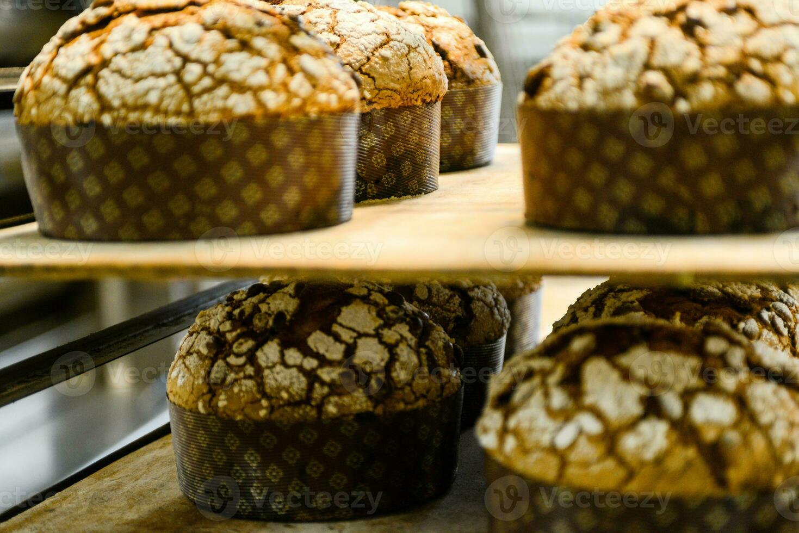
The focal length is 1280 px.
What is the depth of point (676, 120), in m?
0.709
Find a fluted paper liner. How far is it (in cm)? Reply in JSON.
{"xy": [190, 178], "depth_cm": 77.2}
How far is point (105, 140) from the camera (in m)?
0.772
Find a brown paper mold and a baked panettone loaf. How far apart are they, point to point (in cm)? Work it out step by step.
Brown paper mold: pixel (313, 403), depth ≈ 87.2 cm
Baked panettone loaf: pixel (311, 355), depth ≈ 88.3 cm
Gap across the image ≈ 3.2 cm
Depth gap = 88.3 - 87.2 = 1.1 cm
Distance = sqrt(gap across the image^2 + depth gap^2) = sqrt(3.2^2 + 1.1^2) = 3.4 cm
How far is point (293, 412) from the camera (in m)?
0.870
